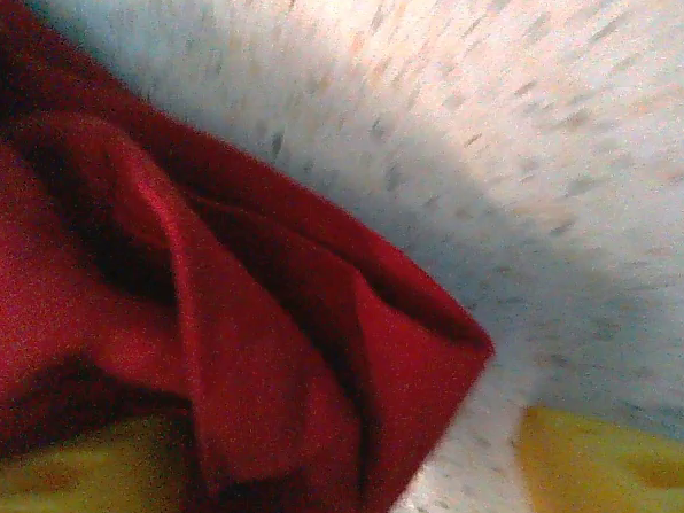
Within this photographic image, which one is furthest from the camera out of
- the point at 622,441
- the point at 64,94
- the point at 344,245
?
the point at 64,94

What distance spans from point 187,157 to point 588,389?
103 mm

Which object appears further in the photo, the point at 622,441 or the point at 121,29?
the point at 121,29

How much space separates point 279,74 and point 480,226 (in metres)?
0.062

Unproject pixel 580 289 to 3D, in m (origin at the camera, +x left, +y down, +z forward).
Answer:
(-0.048, 0.007, 0.090)

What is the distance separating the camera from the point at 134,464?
0.230ft

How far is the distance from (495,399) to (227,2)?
0.385 ft

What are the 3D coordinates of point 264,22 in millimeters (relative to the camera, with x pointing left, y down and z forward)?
(19, -58, 112)

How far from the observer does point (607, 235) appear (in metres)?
0.088

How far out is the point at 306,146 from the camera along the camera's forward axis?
0.111 metres

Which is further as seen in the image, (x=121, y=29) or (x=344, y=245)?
(x=121, y=29)

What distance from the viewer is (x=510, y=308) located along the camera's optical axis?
96mm

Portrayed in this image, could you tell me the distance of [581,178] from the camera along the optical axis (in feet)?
0.291

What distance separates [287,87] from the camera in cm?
11.2

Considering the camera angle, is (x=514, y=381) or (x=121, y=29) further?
(x=121, y=29)

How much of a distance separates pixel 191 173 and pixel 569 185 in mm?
84

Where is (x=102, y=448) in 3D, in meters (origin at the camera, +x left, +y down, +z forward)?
(0.039, 0.031, 0.072)

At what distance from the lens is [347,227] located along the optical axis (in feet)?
0.313

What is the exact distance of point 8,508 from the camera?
0.058 m

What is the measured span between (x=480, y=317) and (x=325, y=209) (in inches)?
1.63

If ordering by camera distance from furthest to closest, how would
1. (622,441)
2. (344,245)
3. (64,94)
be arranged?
(64,94) → (344,245) → (622,441)

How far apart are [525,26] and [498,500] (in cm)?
10.3

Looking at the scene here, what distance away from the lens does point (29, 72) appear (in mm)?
122
